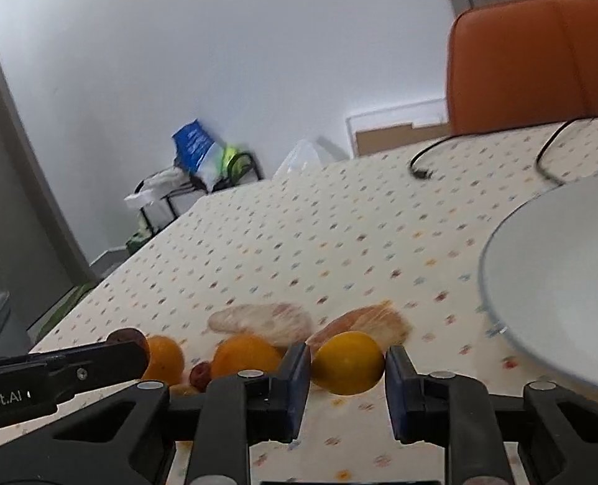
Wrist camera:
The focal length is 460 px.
The spot at pixel (398, 176) and the spot at pixel (32, 199): which one is nearer to the camera?
The spot at pixel (398, 176).

The yellow-orange fruit at pixel (349, 364) and the spot at pixel (118, 292): which one is nearer to the camera?
The yellow-orange fruit at pixel (349, 364).

The spot at pixel (224, 7) and the spot at pixel (57, 319): which one is nearer to the camera?
The spot at pixel (224, 7).

The spot at pixel (305, 115) and the spot at pixel (78, 182): which one is nearer to the camera?
The spot at pixel (305, 115).

